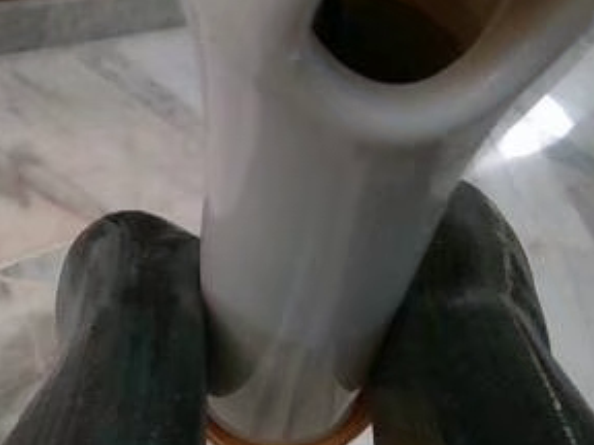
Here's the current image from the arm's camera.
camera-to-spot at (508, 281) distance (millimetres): 84
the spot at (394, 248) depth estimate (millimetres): 72
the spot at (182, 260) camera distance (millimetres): 81
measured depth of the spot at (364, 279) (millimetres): 74
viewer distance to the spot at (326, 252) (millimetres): 71
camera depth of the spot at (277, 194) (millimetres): 68
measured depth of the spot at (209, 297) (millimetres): 84
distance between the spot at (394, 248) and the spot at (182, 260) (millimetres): 21
